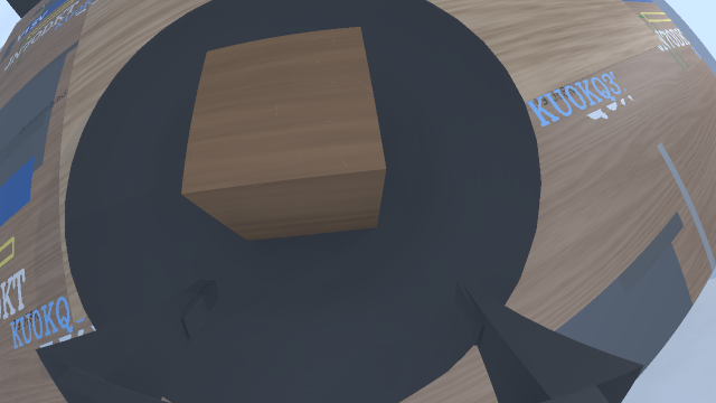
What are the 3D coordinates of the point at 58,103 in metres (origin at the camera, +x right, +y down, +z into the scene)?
(-0.264, -0.086, 0.177)

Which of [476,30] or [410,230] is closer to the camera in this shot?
[410,230]

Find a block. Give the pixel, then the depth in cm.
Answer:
(286, 137), 8.3 cm

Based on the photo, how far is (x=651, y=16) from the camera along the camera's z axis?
0.222 metres

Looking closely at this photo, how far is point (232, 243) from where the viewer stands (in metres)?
0.131

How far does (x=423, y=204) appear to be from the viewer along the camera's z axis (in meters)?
0.134

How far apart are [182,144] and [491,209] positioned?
156 mm

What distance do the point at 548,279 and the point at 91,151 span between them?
0.253 meters

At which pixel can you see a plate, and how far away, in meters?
(322, 284), 0.125 meters

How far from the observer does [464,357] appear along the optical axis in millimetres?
117

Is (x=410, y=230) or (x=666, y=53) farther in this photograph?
(x=666, y=53)

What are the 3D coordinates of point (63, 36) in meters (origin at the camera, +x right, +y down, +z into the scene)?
(-0.355, -0.199, 0.219)

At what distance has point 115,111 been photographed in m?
0.144

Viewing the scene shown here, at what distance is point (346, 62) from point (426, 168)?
6.7cm

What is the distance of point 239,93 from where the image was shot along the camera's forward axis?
0.089 meters

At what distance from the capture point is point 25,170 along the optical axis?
0.155 metres

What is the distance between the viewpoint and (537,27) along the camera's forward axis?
188mm

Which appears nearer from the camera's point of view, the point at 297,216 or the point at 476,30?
the point at 297,216
